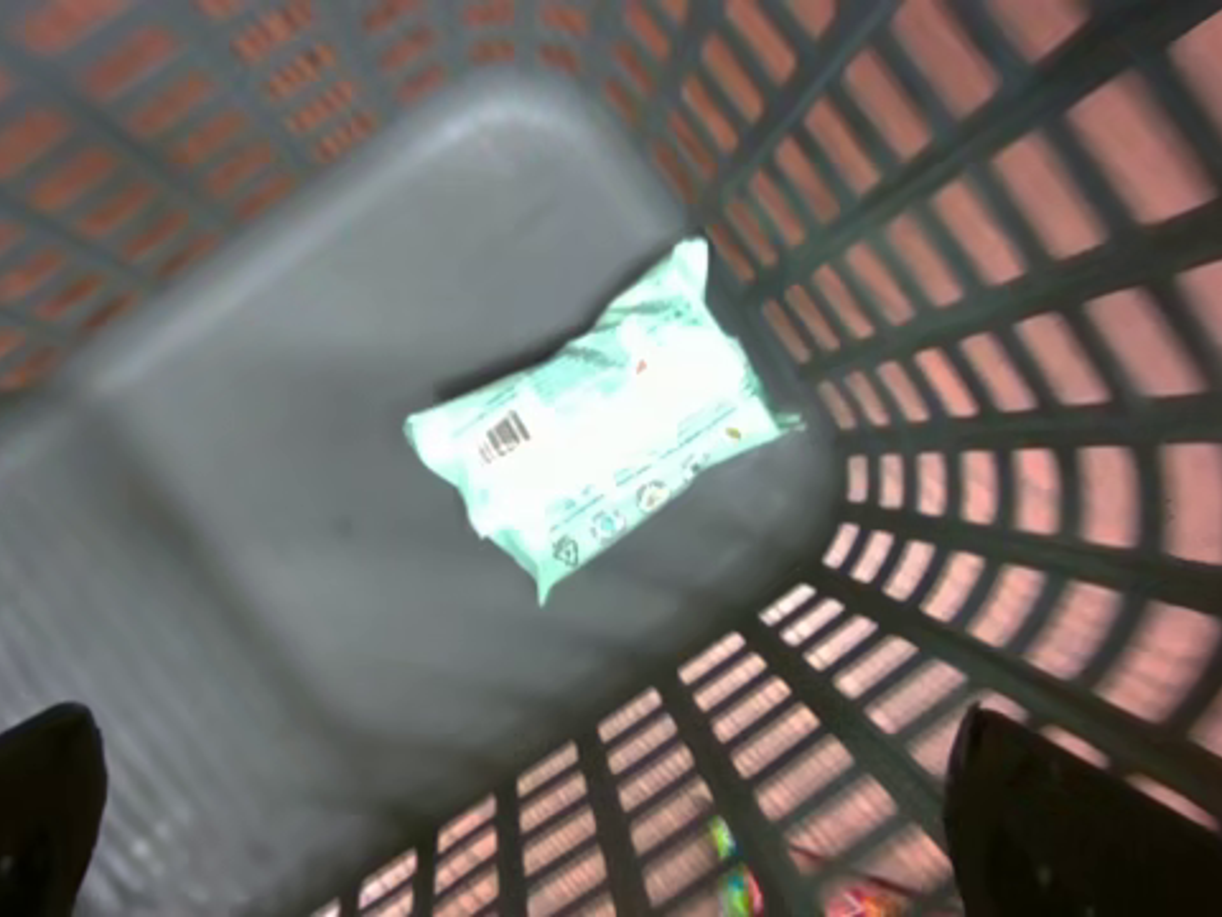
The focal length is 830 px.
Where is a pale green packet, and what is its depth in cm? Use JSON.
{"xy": [574, 444], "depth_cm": 32.5}
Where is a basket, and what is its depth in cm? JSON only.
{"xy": [120, 238], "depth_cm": 28.9}
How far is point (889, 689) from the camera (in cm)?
22.8
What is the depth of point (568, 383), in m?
0.324
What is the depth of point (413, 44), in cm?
30.4
